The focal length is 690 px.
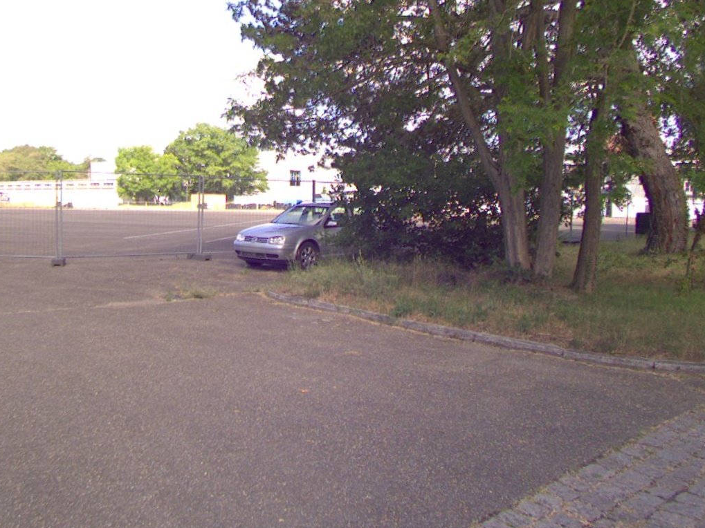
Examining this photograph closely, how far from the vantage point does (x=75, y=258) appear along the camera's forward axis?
15.2 meters

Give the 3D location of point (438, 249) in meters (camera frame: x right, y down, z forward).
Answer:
(1.43, -0.26, 12.39)

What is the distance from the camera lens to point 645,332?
8092 millimetres

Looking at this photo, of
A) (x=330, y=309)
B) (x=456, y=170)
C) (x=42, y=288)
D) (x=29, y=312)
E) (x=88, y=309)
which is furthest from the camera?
(x=456, y=170)

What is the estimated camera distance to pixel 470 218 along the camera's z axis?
11699mm

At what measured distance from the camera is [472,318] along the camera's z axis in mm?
8556

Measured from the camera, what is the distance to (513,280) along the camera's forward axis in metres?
11.1

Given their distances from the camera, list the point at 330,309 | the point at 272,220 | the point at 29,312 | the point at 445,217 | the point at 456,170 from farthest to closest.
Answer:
the point at 272,220
the point at 456,170
the point at 445,217
the point at 330,309
the point at 29,312

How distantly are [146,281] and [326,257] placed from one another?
330 cm

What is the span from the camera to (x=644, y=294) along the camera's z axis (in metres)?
10.5

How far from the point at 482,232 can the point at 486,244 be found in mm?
441

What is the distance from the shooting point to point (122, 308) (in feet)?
30.0

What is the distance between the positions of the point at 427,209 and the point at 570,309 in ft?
10.8

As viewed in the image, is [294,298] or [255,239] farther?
[255,239]

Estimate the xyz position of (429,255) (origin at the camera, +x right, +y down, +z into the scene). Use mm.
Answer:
(1267, -161, 12124)

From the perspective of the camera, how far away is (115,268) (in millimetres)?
13407

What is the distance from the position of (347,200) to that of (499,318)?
4.75 metres

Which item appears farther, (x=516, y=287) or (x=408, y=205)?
(x=408, y=205)

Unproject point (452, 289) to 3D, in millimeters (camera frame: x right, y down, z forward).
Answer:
(1425, 339, 10571)

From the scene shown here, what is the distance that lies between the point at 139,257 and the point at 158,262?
4.31ft

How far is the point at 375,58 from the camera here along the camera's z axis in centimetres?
1215

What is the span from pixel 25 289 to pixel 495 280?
287 inches
